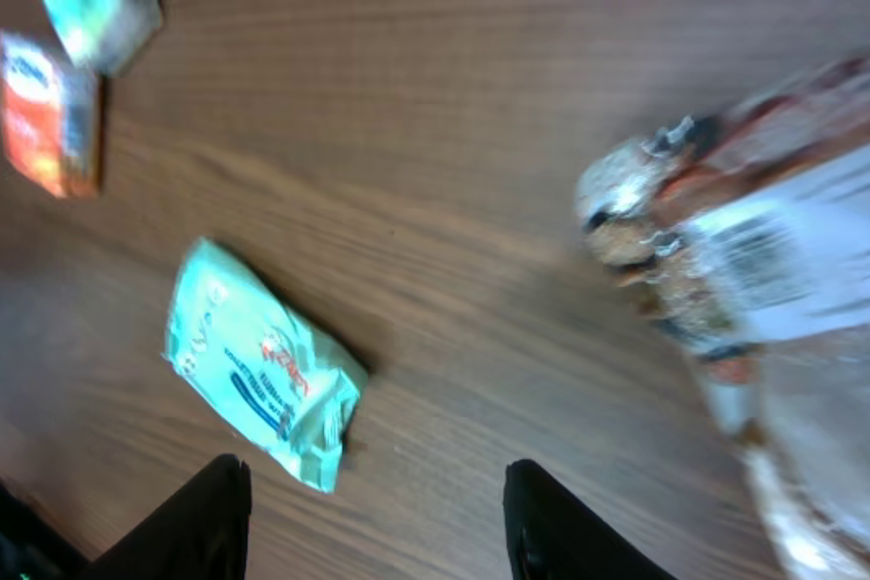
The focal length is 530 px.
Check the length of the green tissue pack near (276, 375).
0.115 metres or so.
